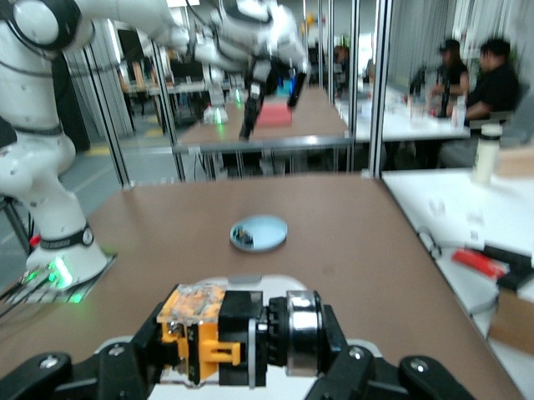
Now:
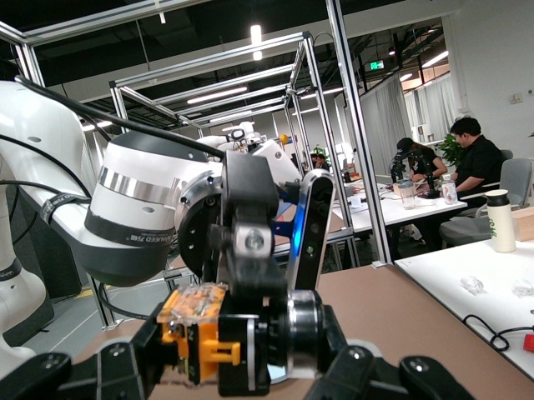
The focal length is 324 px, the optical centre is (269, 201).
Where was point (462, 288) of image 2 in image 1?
[428, 209]
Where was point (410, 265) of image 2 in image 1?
[393, 181]
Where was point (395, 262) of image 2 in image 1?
[381, 176]
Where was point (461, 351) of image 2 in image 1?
[404, 253]
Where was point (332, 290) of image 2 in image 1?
[320, 189]
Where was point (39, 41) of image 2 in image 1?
out of view
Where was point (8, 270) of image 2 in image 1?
[57, 128]
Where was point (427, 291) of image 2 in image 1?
[398, 205]
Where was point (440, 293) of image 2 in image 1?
[407, 208]
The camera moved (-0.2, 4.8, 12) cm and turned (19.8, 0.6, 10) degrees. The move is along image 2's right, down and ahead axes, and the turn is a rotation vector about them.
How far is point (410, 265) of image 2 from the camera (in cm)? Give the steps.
Match in image 1: (393, 181)
Lens distortion: small
Corrected for the turn = (393, 181) rotated by (-19.8, -0.6, -10) degrees = (397, 273)
Parallax in x = 397 - 410 = -13 px
Pixels from centre = 397 - 269 = 128 px
Depth = (focal length * move right - pixels from centre * move ahead) / parallax = (324 * (-0.2) - 128 * 12) / (-13) = (-64.8 - 1536) / (-13) = -1600.8 / (-13) = 123.1 cm
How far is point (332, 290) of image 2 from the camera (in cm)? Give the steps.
Match in image 1: (320, 189)
Lens distortion: small
Corrected for the turn = (320, 189) rotated by (-19.8, -0.6, -10) degrees = (326, 295)
Parallax in x = 326 - 332 = -6 px, too small to triangulate
Depth by eye ≈ 114.6 cm
